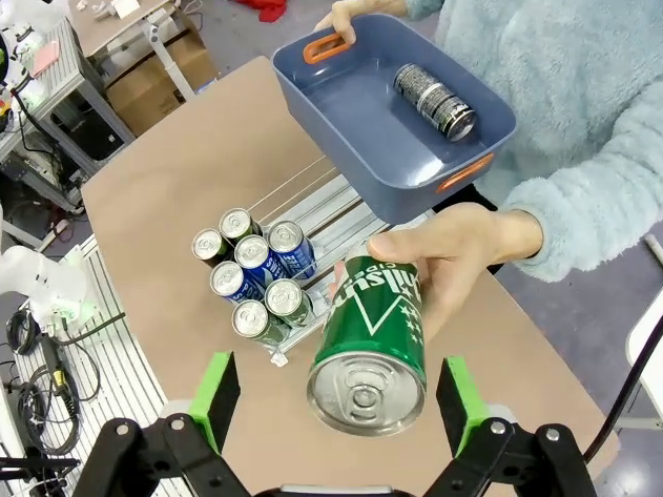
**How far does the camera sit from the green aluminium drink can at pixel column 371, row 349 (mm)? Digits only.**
154

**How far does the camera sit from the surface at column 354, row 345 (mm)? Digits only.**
157

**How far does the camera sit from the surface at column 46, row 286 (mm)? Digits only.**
731

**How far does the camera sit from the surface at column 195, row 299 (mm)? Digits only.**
676

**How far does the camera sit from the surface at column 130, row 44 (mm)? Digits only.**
1845

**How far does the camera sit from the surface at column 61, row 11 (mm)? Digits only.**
1662

